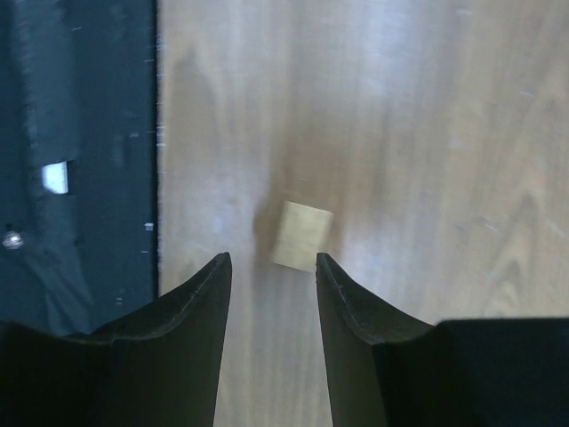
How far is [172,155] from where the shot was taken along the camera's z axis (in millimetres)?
177

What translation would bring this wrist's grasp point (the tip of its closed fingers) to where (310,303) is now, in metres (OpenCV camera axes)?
(0.019, 0.029, 0.042)

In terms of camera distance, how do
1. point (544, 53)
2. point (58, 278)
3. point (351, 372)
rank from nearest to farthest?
1. point (351, 372)
2. point (544, 53)
3. point (58, 278)

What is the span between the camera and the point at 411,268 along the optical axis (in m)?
0.183

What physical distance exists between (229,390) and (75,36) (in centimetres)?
20.7

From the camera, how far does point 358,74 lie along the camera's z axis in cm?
16.3

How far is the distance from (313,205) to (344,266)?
37 millimetres

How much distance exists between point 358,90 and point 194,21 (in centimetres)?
8.3

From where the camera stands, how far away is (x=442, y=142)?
0.167m

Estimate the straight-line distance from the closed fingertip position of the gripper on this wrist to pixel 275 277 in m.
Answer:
0.042

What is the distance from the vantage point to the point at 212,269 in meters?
0.124

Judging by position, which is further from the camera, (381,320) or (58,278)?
(58,278)

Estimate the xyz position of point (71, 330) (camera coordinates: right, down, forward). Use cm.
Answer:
(-12.6, 6.7, 20.2)

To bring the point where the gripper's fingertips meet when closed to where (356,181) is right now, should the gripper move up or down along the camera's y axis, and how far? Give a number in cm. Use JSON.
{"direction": "up", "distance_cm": 3.6}

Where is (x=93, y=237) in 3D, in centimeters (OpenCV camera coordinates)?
(-10.6, 1.2, 19.0)

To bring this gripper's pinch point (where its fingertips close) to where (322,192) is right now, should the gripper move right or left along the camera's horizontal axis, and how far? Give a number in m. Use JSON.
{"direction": "right", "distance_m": 0.024}

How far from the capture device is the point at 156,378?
0.066 metres

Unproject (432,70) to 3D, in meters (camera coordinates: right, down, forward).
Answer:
(0.067, -0.067, 0.160)

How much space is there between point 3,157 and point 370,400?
0.213 metres

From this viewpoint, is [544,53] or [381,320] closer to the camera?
[381,320]

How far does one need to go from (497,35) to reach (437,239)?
98mm

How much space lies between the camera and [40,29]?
0.547 feet

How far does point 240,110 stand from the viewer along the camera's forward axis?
170 millimetres

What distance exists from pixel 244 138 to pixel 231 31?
1.94 inches

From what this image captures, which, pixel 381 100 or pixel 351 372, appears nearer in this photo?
pixel 351 372

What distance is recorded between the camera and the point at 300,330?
195 millimetres

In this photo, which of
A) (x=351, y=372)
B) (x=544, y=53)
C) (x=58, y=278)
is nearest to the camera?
(x=351, y=372)
